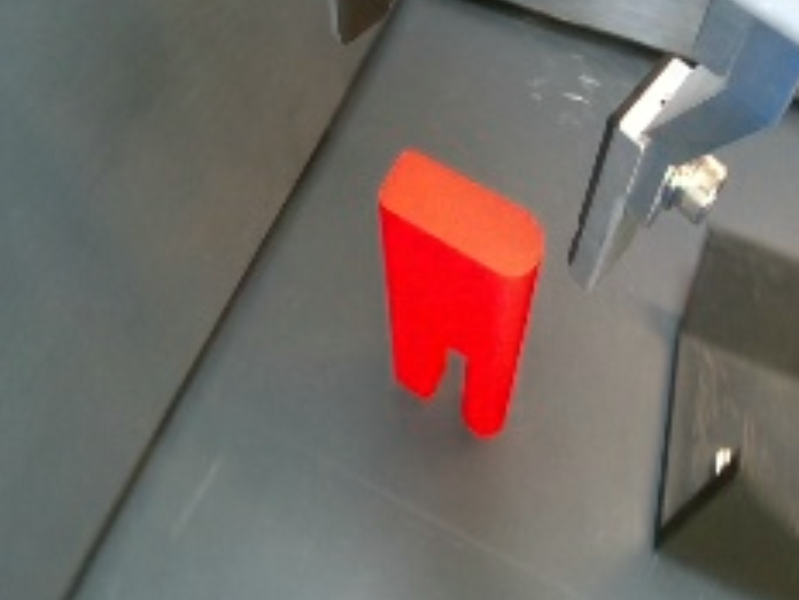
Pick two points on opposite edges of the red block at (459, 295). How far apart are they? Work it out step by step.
Real size ~ 5.2 cm
Opposite edges: (388, 279), (529, 311)
Apparent size = sqrt((529 - 388)**2 + (311 - 279)**2) = 145 px
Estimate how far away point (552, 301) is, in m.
0.271
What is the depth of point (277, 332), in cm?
26.4
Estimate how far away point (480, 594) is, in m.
0.212
